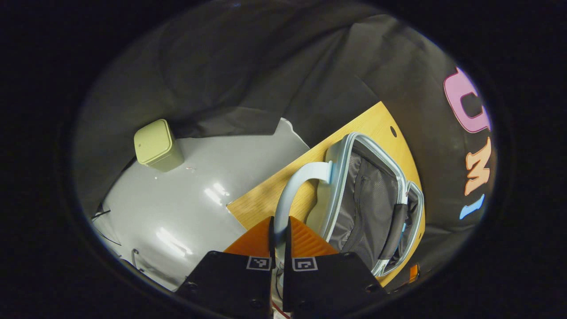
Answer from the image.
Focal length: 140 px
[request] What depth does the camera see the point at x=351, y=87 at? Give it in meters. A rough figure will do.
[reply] 0.57 meters
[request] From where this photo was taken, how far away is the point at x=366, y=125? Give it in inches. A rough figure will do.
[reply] 13 inches
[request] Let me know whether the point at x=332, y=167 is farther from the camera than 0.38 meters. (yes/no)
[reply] no
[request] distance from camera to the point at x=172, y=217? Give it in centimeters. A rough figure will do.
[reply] 55 centimeters
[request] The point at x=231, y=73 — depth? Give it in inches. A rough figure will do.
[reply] 15 inches
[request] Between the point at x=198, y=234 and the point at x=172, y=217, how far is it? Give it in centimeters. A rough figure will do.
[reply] 18 centimeters
